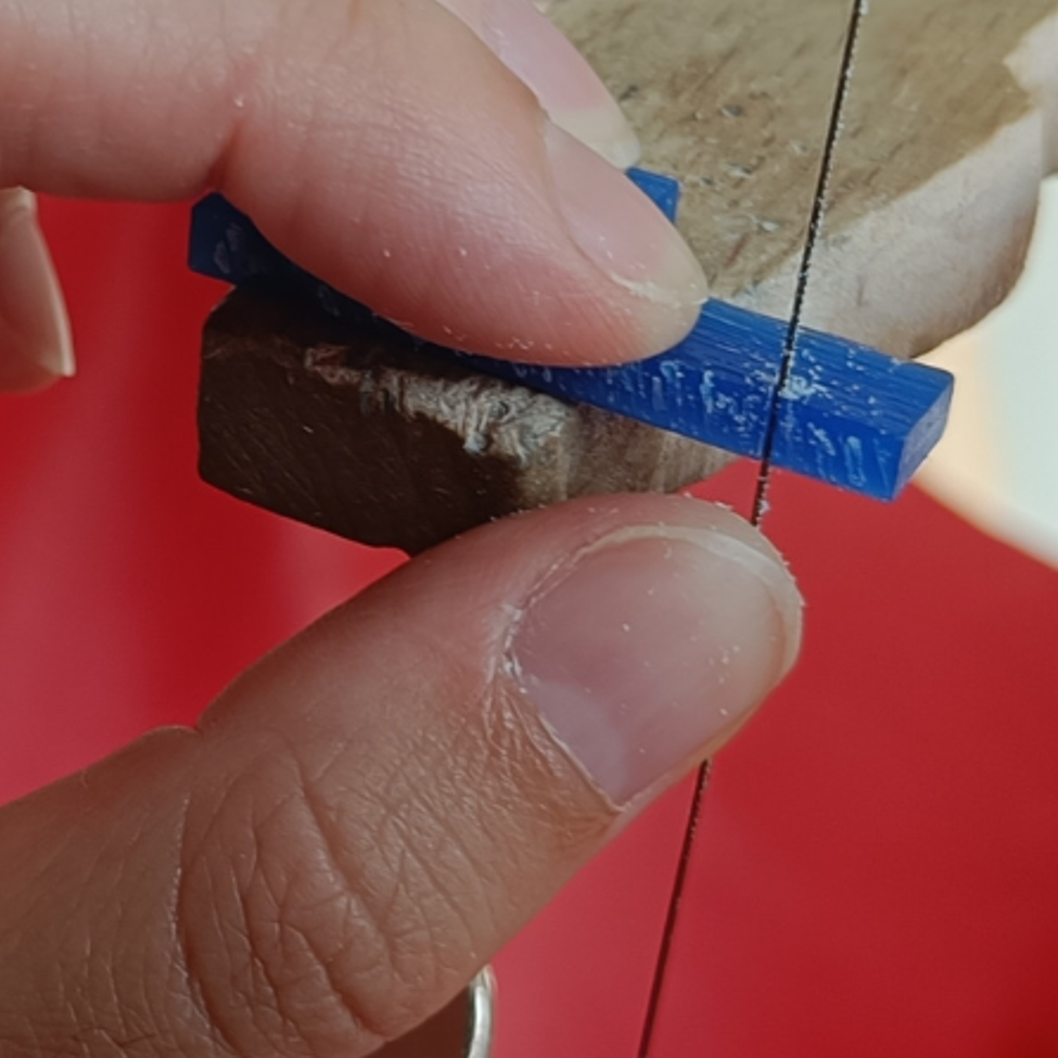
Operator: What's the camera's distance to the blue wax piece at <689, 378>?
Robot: 13.1 cm
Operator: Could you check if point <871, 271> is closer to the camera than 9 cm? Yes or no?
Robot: no
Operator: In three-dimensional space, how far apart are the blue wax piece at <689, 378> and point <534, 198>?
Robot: 1.4 cm
